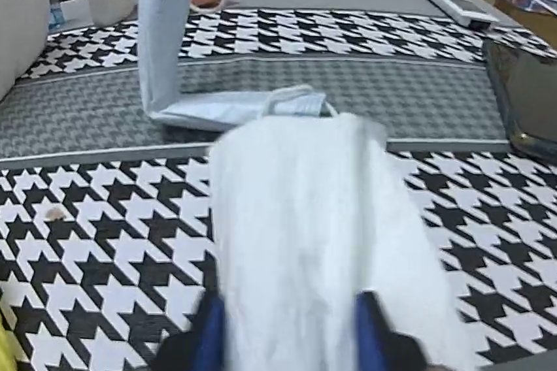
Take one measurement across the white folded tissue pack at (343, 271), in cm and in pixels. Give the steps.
Real size ≈ 7.4 cm
Edges: (218, 279), (442, 265)
Apparent size = √((442 − 218)² + (279 − 265)²) = 224 px
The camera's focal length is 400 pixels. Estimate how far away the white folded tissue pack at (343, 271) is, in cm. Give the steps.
Distance = focal length × real size ÷ apparent size = 400 × 7.4 ÷ 224 = 13.2 cm
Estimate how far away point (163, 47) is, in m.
0.19
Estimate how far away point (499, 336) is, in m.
0.12
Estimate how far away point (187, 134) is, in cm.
21.0
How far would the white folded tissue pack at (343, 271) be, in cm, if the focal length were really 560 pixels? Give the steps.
Distance = focal length × real size ÷ apparent size = 560 × 7.4 ÷ 224 = 18.5 cm
